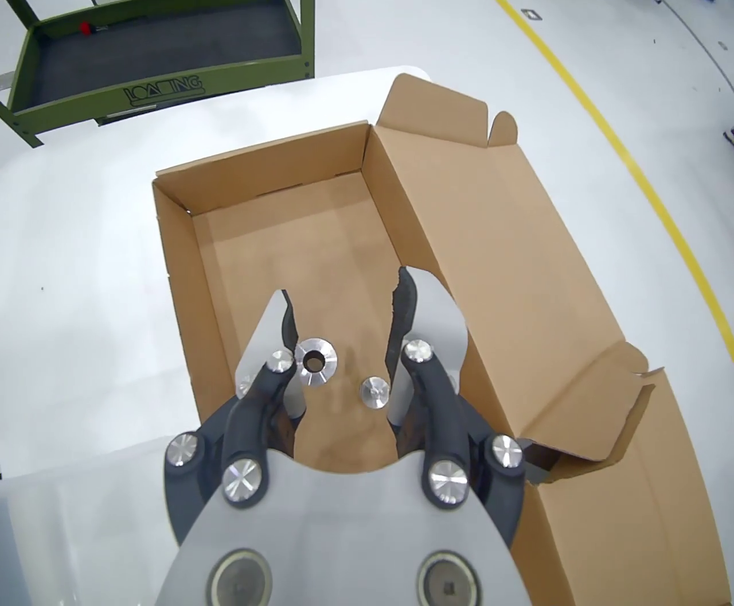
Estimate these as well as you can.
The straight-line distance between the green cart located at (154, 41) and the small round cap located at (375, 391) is 93.7 cm.
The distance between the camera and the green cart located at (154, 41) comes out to 61.3 cm.
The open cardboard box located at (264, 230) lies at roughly 30.6 cm from the camera.
